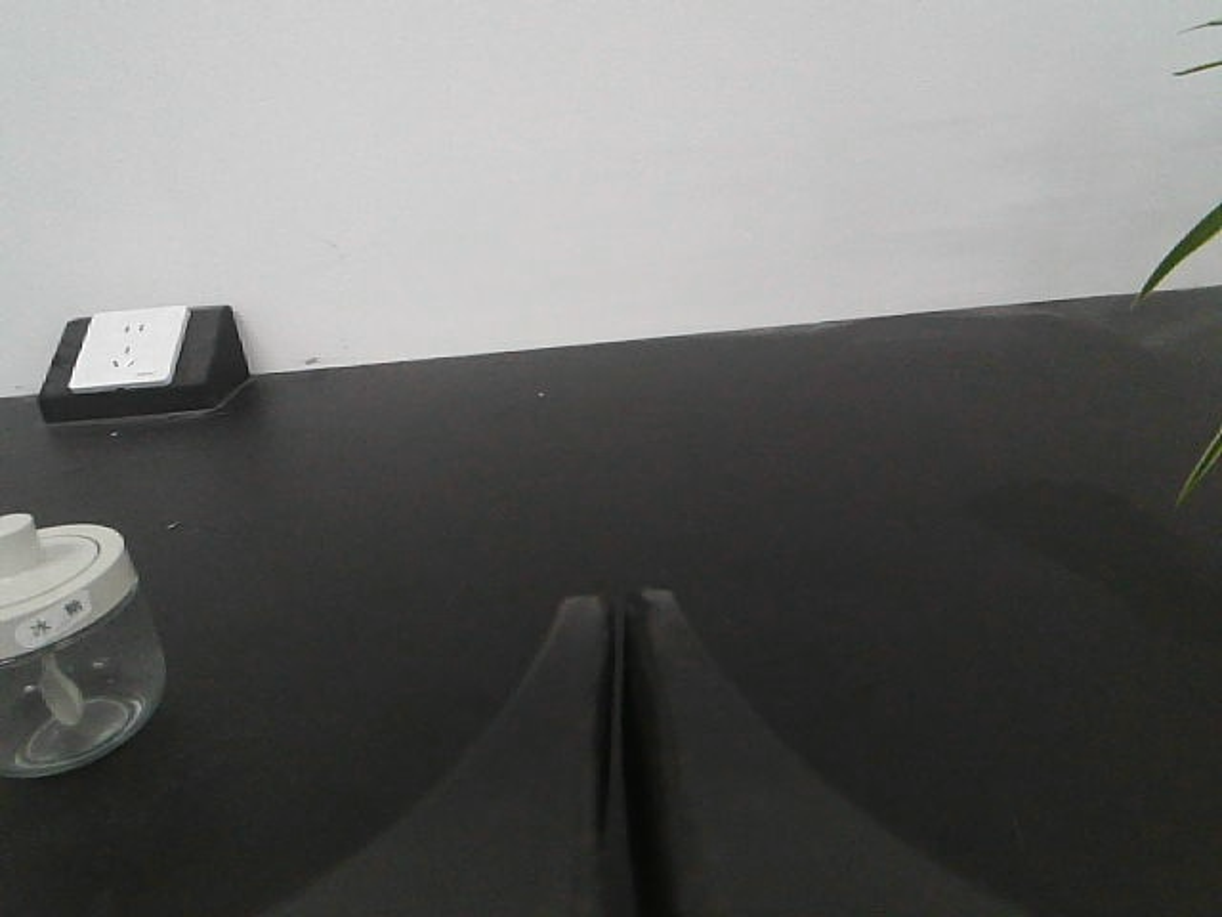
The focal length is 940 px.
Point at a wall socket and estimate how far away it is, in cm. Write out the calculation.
Position in the image: (128, 348)
Edges: (80, 353), (180, 345)
Span in the image = √((180 - 80)² + (353 - 345)²) = 100 px
Actual span ≈ 8.8 cm
Distance from the camera = focal length · actual span / span in the image = 940 · 8.8 / 100 = 82.7 cm
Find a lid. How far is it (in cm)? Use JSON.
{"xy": [65, 574], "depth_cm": 37.6}
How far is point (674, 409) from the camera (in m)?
0.71
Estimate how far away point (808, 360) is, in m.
0.79
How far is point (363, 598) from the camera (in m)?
0.50
